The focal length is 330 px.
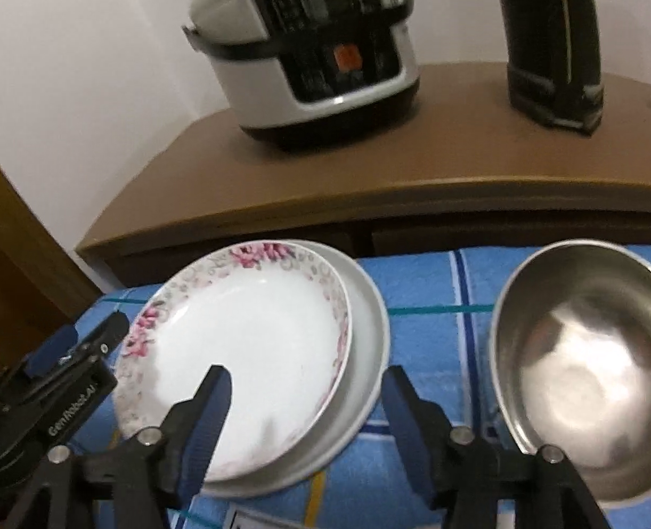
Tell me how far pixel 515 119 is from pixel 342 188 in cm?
20.2

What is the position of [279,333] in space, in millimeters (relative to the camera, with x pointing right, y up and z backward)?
(-30, -45, -208)

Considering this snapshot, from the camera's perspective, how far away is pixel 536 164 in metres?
0.206

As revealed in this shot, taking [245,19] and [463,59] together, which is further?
[463,59]

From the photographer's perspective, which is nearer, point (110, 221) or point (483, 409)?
point (483, 409)

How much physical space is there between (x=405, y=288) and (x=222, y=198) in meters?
0.183

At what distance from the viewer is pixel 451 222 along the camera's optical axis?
0.795 feet

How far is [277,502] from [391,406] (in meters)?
0.097

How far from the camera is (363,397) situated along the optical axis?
0.538 ft

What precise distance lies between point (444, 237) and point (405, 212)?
0.136ft

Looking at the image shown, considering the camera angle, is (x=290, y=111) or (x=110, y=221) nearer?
(x=290, y=111)

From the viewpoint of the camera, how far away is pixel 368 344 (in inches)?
7.46

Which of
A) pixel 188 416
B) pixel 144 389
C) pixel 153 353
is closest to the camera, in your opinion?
pixel 188 416

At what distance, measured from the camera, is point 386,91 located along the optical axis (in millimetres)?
259

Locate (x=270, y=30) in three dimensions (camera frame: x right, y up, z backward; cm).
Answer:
(-4.0, 18.8, -20.9)

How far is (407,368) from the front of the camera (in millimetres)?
176

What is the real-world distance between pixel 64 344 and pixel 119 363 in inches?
2.03

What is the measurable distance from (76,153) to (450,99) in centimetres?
49.4

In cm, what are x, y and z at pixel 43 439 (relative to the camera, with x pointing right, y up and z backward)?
(-11.5, -6.9, -8.1)

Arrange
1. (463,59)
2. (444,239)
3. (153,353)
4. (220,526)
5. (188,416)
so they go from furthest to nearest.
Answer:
(463,59)
(444,239)
(153,353)
(220,526)
(188,416)

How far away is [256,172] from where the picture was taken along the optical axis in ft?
1.006

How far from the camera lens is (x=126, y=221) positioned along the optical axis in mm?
337

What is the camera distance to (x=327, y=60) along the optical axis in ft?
0.760
